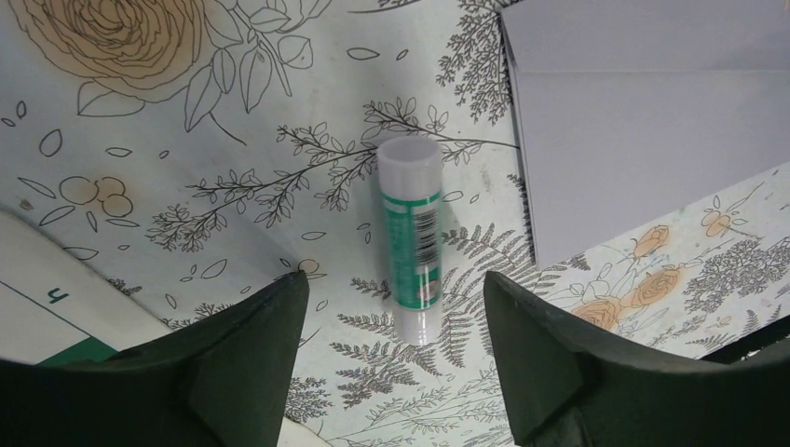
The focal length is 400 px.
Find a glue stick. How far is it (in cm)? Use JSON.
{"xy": [410, 154], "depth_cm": 11.8}
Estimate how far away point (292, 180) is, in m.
0.13
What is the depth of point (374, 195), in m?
0.14
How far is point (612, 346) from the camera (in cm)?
7.8
